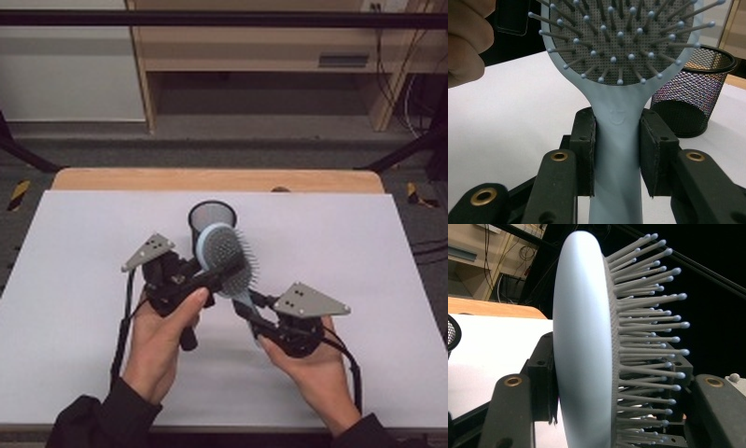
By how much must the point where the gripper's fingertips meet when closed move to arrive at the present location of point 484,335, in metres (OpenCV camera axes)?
(-0.211, -0.007, 0.245)

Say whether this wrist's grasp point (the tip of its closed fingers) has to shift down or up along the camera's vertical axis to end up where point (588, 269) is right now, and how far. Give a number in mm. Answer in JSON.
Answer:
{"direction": "up", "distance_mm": 28}

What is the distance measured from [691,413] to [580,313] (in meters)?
0.055

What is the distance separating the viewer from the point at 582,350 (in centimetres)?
6.4

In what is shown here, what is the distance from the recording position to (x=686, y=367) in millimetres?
82

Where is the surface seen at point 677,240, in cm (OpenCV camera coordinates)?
(40.3, -48.2, 105.1)

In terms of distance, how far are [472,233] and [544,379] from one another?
147.5 centimetres

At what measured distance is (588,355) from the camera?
6.4cm

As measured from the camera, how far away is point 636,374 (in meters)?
0.085

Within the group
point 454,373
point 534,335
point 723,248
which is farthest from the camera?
point 723,248

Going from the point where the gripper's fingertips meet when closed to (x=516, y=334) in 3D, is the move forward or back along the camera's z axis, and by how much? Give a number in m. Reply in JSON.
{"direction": "forward", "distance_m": 0.310}

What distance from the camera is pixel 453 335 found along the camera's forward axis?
0.190m

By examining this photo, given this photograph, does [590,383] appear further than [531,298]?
No

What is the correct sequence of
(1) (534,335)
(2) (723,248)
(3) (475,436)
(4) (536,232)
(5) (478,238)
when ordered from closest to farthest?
(3) (475,436) → (1) (534,335) → (2) (723,248) → (5) (478,238) → (4) (536,232)

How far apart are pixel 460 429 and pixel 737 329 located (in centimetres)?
111.9

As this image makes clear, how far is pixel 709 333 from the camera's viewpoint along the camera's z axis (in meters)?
1.012

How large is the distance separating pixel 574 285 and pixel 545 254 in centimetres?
141.4

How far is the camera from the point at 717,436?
0.057 metres

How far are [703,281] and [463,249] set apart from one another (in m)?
1.393

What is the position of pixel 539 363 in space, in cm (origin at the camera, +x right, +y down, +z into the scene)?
(-2.3, 1.1, 7.9)

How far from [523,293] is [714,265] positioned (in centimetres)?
118.8

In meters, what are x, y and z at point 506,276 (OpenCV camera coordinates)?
(-0.731, -0.477, 1.555)

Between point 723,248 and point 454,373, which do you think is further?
point 723,248

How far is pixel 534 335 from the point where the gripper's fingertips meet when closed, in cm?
37.7

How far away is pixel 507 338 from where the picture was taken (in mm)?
394

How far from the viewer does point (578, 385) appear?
66mm

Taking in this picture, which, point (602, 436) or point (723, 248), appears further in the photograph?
point (723, 248)
